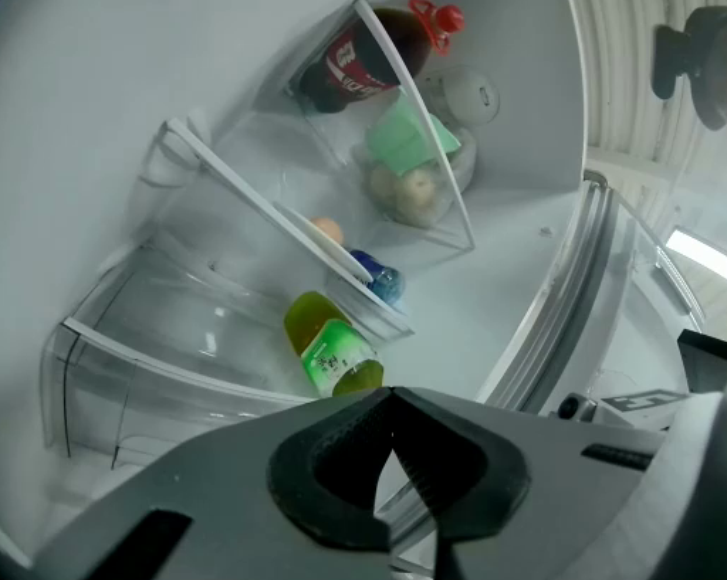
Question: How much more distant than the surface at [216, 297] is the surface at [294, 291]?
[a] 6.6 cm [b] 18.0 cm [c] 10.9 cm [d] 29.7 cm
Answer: [c] 10.9 cm

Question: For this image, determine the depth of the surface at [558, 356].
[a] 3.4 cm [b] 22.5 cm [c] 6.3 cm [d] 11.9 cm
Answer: [b] 22.5 cm

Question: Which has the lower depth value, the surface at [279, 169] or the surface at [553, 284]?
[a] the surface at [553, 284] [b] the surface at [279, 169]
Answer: [a] the surface at [553, 284]

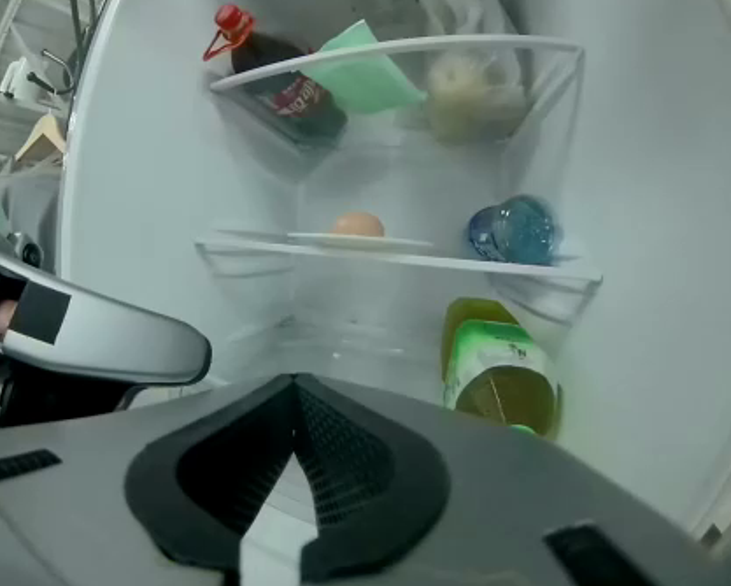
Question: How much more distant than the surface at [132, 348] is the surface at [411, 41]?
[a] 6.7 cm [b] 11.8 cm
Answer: [b] 11.8 cm

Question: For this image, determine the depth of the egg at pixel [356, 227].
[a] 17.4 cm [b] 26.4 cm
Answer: [b] 26.4 cm

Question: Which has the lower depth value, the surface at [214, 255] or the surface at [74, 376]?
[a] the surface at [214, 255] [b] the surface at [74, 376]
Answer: [b] the surface at [74, 376]

